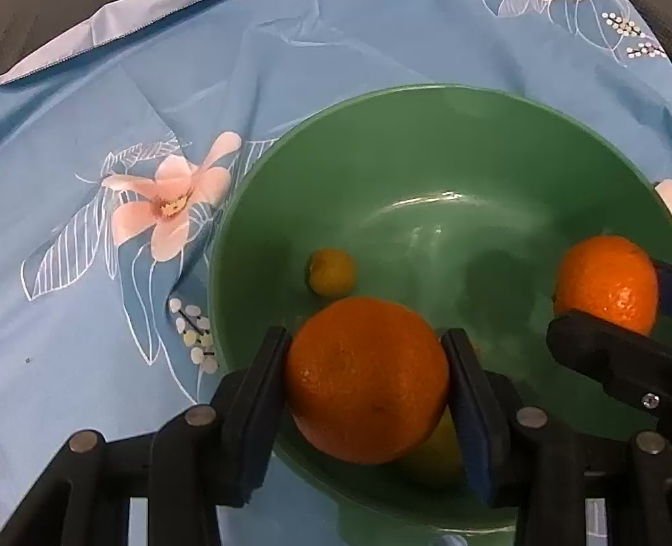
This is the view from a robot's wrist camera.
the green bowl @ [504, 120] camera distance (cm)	19.8
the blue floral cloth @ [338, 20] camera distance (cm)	38.8
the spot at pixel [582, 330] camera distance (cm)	9.8
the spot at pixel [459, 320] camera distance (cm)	21.1
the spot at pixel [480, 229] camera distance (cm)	23.0
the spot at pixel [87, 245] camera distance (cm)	23.1
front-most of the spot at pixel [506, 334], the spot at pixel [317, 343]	spot at pixel [317, 343]
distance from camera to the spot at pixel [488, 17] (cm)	40.8
